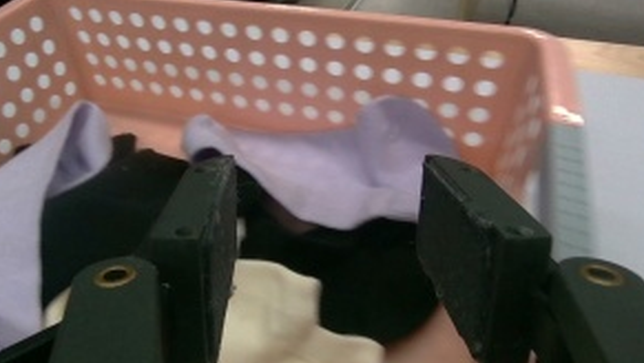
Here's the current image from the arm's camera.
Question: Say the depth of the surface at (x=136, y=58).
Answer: 0.287m from the camera.

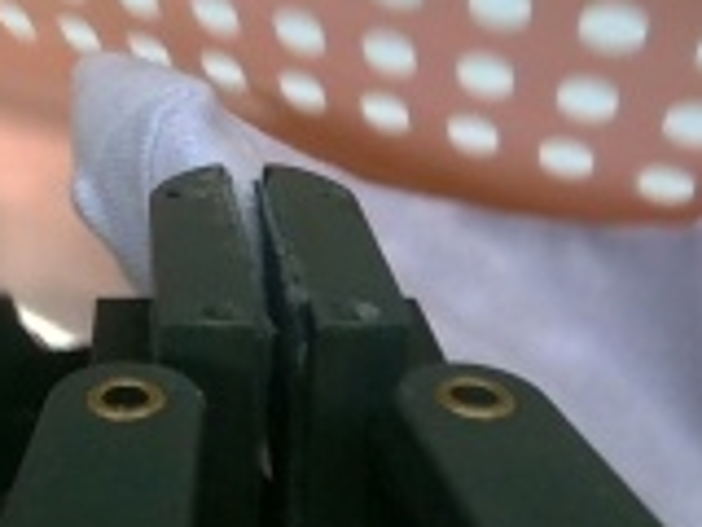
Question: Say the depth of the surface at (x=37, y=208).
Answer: 0.179m from the camera.

